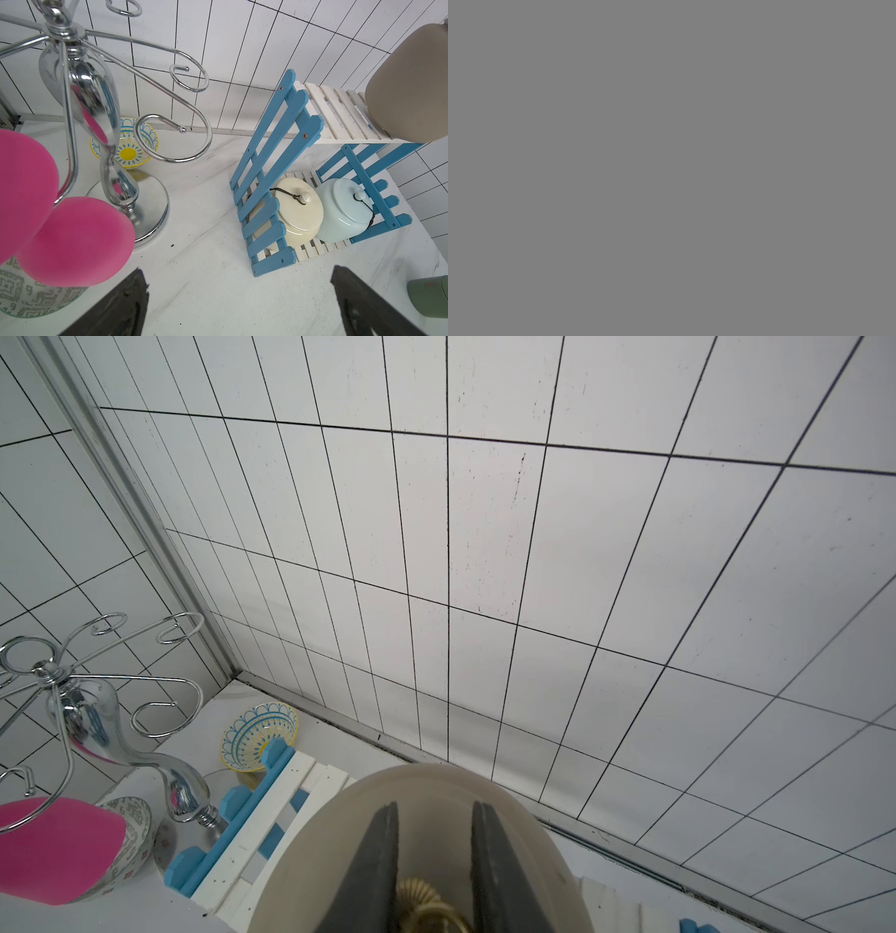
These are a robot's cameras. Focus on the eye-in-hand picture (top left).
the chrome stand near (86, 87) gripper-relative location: left: 12.1 cm, up: 7.5 cm, forward: 10.2 cm
